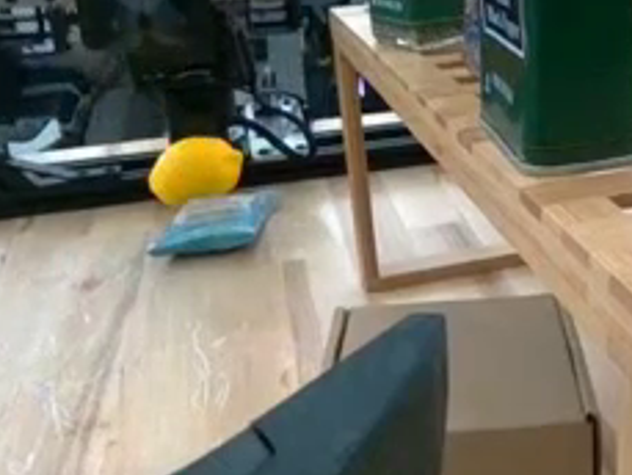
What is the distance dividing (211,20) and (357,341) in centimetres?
26.7

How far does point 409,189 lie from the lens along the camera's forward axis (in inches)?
28.00

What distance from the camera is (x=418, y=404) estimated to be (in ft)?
0.290

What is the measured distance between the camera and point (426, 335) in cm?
9.6

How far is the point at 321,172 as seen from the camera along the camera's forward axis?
772mm

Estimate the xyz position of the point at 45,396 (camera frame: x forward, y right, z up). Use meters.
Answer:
(0.496, -0.130, -0.079)

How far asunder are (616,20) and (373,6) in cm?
19.5

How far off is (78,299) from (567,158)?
1.442ft

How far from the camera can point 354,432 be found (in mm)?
75

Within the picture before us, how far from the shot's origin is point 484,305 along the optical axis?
0.401 meters

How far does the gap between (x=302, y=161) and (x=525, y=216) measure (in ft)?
1.866

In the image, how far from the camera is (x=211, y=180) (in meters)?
0.719

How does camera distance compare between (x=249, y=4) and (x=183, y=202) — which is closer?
(x=249, y=4)

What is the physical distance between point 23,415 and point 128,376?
1.96 inches

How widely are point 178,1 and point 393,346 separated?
48.2 centimetres

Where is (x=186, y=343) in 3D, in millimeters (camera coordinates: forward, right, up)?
(528, -67, -58)

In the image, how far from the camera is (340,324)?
409 mm

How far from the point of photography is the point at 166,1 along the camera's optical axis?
53.0cm

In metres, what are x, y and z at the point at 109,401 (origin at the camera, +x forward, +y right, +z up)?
(0.480, -0.097, -0.081)
